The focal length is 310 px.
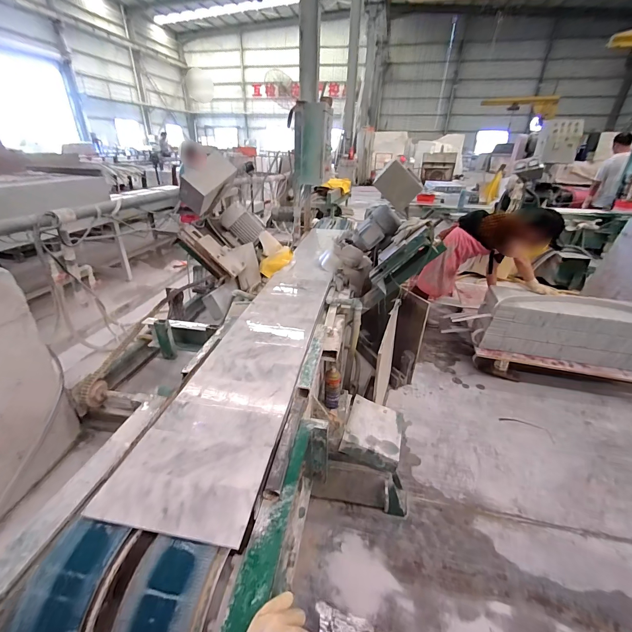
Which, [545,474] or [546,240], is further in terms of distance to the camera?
[546,240]

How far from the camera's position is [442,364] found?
221.9cm

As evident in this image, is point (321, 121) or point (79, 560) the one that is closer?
point (79, 560)

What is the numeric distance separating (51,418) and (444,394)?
203.3 cm

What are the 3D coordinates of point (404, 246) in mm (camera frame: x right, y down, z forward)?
(386, -306, 1362)

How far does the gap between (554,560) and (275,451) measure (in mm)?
1202

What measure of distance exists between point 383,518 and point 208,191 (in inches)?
62.80

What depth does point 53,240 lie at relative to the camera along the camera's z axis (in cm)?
182.0

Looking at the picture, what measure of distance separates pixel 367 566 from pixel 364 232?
1.382m

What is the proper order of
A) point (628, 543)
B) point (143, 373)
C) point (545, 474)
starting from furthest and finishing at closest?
point (143, 373) → point (545, 474) → point (628, 543)

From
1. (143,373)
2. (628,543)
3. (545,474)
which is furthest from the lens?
(143,373)

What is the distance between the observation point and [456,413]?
5.809ft

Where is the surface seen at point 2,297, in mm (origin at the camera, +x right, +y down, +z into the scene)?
(-1163, -67, 1152)

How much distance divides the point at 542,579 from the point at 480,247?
1.790 m

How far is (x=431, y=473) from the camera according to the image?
146.4 cm

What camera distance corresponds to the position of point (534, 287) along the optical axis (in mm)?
1995

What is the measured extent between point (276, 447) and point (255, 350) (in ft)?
1.307

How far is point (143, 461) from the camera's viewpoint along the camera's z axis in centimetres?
66.9

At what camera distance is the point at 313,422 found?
0.800 metres

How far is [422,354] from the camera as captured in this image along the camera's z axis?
2.357 metres

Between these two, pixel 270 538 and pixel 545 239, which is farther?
pixel 545 239

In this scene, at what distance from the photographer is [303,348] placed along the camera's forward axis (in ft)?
3.450

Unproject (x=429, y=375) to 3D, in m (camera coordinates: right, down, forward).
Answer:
(0.751, 0.394, 2.062)
